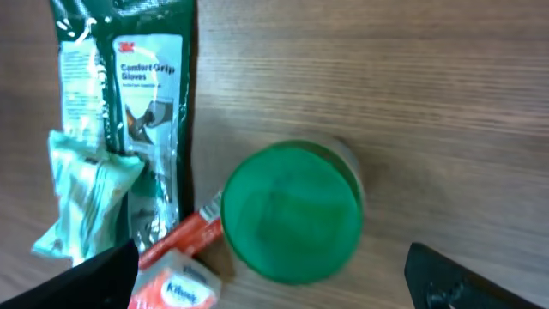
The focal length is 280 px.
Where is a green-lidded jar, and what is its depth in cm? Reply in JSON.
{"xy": [292, 204], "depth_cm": 12.4}
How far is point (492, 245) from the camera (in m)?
0.176
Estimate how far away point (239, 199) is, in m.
0.132
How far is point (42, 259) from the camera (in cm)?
31.9
